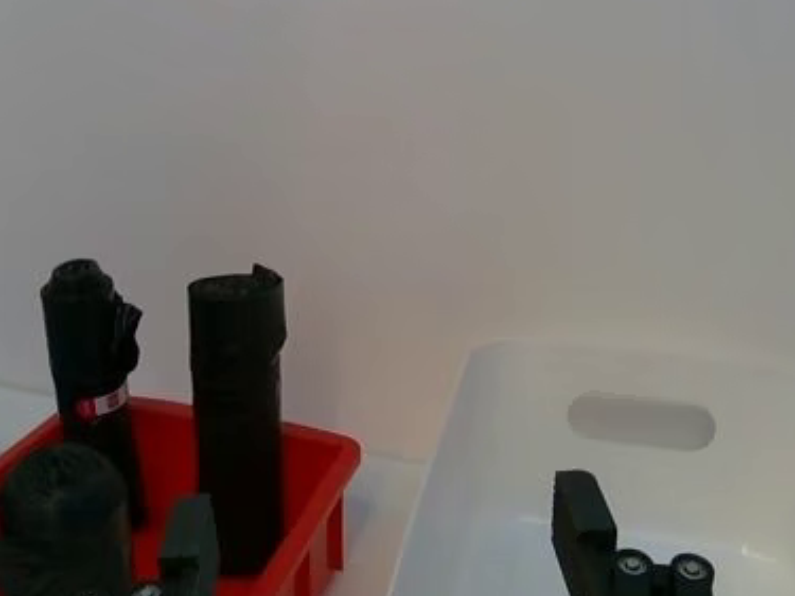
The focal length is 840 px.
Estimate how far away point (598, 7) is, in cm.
44.7
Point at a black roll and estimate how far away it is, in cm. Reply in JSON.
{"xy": [238, 331], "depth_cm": 40.7}
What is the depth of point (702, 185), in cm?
45.7
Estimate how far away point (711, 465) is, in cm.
46.0
